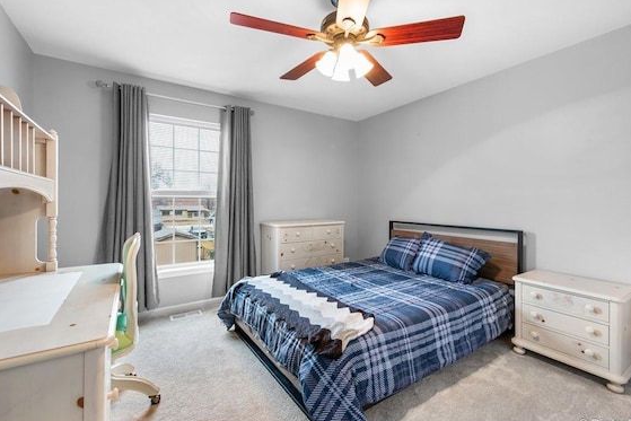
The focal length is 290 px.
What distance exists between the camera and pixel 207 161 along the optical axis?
3552 millimetres

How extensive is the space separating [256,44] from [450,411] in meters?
2.94

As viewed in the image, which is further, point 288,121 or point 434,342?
point 288,121

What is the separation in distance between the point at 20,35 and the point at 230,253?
2575 millimetres

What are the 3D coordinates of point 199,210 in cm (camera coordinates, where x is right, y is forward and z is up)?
(-139, 355, 1)

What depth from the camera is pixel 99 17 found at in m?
2.08

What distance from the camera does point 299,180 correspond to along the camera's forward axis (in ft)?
13.6

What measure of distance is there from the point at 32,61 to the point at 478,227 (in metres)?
4.43

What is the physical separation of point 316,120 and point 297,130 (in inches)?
14.5

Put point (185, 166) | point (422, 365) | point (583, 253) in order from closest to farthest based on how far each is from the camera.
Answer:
point (422, 365) < point (583, 253) < point (185, 166)

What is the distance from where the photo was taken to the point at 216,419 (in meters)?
1.77

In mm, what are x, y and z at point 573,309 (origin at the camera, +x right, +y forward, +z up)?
(1846, 2071, -705)

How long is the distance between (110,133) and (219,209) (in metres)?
1.30

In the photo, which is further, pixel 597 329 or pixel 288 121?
pixel 288 121

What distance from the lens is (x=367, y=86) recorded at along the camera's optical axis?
323 centimetres

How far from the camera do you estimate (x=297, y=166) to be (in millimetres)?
4118

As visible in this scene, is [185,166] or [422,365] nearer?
[422,365]

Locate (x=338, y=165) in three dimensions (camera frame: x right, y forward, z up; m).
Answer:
(0.35, 4.48, 0.70)

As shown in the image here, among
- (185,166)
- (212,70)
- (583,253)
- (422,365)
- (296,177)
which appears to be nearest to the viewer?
(422,365)

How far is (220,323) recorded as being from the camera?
3.02 meters

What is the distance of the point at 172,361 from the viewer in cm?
235

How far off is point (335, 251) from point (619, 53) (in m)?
3.21

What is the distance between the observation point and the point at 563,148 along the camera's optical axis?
2.41m
